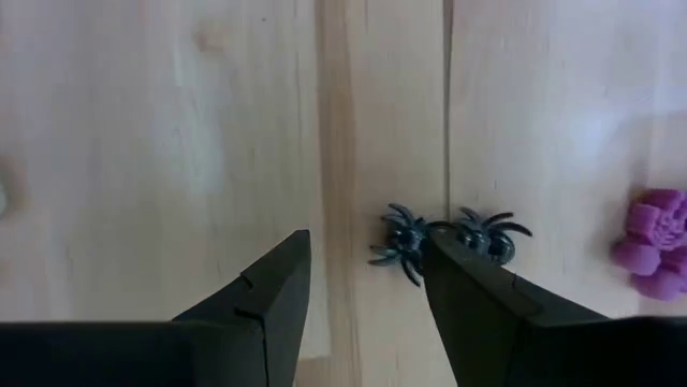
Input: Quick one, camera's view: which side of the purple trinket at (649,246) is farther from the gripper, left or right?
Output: right
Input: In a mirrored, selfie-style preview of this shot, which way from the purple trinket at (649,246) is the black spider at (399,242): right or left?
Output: right
